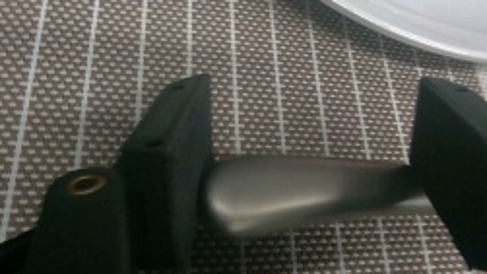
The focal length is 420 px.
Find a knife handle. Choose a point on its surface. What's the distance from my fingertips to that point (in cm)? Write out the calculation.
Where the fingertips would meet: at (311, 123), depth: about 11.4 cm
Knife handle: at (301, 195), depth: about 8.5 cm
Forward = object depth - fingertip depth = 8.5 - 11.4 = -2.9 cm
Right of the fingertips: about -0.4 cm
Down from the fingertips: about 1.3 cm
Straight-line distance = sqrt(forward^2 + right^2 + down^2) = sqrt((-2.9)^2 + (-0.4)^2 + 1.3^2) = 3.2 cm
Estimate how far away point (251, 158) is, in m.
0.09
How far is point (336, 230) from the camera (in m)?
0.11
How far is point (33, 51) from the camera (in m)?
0.10
